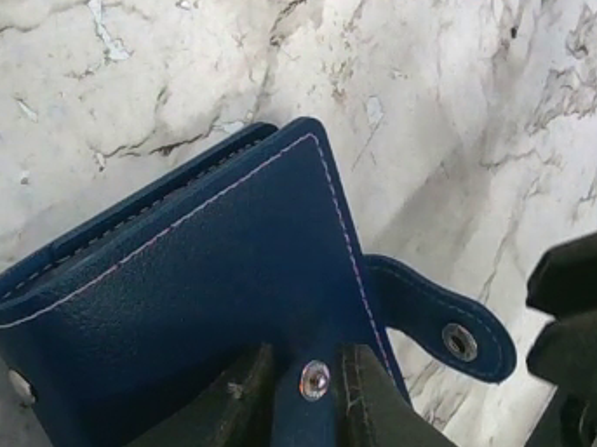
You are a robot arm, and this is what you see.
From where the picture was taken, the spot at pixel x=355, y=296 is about 16.7 cm away.
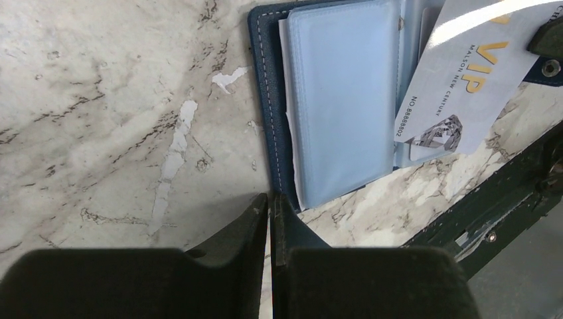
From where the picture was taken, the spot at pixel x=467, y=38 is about 13.7 cm away.
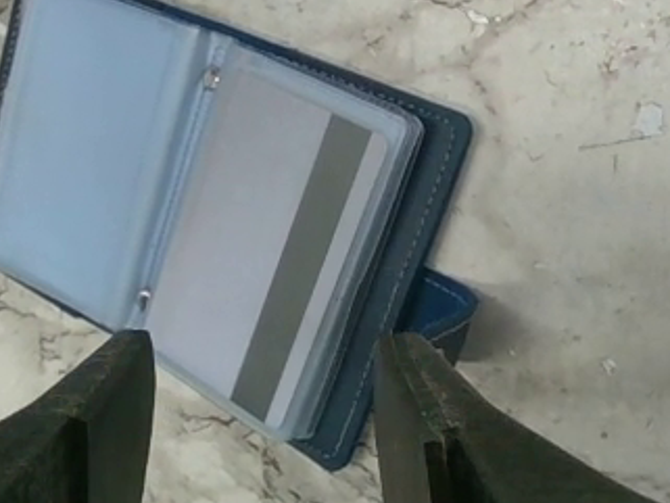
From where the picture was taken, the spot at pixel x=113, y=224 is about 27.2 cm away.
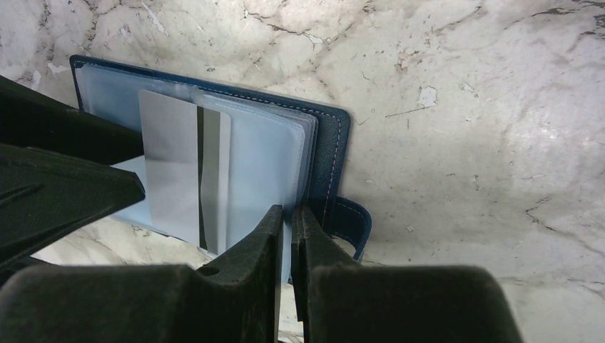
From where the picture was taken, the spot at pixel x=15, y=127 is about 14.3 cm away.
